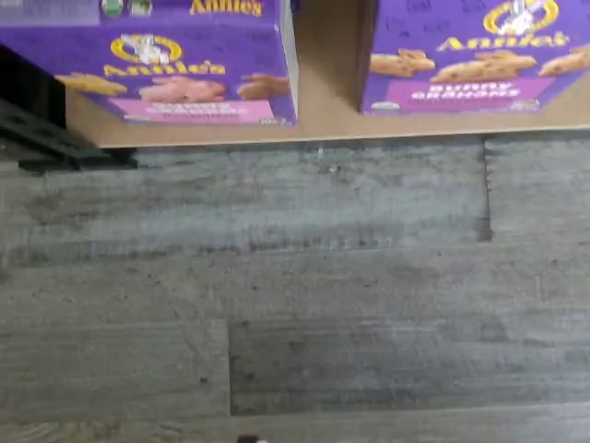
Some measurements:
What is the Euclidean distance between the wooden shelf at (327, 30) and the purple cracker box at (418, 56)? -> ~150 millimetres
